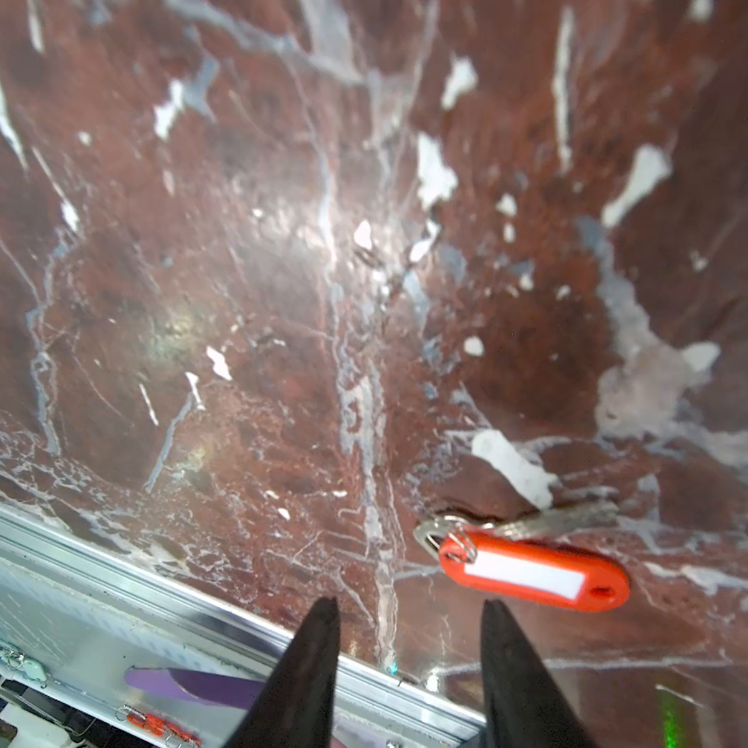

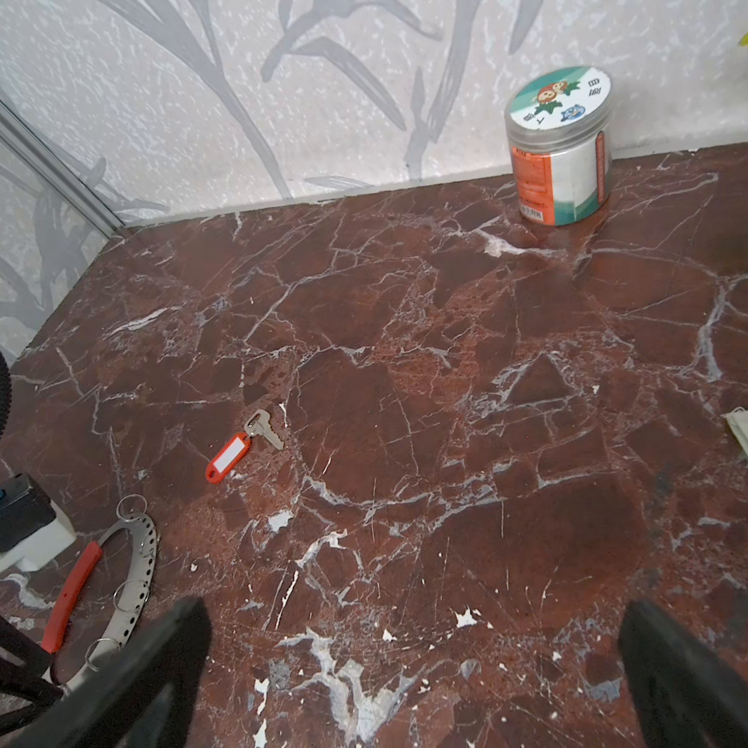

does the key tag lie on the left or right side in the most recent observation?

left

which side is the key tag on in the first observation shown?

right

